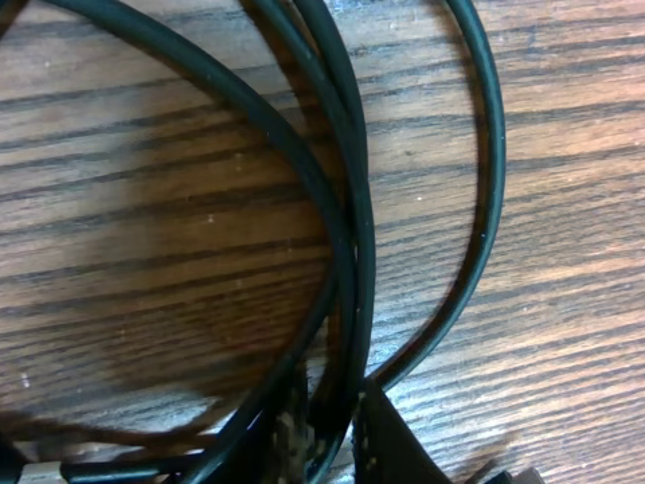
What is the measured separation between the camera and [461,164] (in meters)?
0.09

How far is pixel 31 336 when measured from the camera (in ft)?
0.28

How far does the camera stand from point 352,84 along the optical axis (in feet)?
0.25

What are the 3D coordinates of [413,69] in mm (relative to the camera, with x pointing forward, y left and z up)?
(80, -17, 32)

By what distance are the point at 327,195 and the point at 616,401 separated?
0.10 metres

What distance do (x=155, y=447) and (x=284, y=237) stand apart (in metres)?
0.06

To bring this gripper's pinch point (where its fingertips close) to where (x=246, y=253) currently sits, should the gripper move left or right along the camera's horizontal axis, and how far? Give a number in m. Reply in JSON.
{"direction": "left", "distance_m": 0.017}

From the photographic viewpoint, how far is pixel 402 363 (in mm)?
98

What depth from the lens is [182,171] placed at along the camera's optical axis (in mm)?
79

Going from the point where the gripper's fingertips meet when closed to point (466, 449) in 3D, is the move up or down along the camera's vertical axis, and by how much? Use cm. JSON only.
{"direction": "down", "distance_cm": 1.9}

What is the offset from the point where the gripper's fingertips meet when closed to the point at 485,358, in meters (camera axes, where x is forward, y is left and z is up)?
(0.007, -0.037, 0.006)

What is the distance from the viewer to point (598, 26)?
8.2cm

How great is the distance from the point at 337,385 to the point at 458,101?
6.4cm

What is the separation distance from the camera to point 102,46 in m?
0.07

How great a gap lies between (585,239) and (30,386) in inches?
4.76

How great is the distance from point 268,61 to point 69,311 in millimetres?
59

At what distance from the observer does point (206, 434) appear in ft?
0.32

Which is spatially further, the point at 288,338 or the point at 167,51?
the point at 288,338

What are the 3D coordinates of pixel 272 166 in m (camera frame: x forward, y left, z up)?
(0.081, 0.009, 0.014)

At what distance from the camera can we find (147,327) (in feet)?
0.28

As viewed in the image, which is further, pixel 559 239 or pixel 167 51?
pixel 559 239

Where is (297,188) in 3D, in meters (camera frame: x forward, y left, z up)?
(0.083, 0.005, 0.010)

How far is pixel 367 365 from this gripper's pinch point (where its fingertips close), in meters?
0.01

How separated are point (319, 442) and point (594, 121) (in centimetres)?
9.1
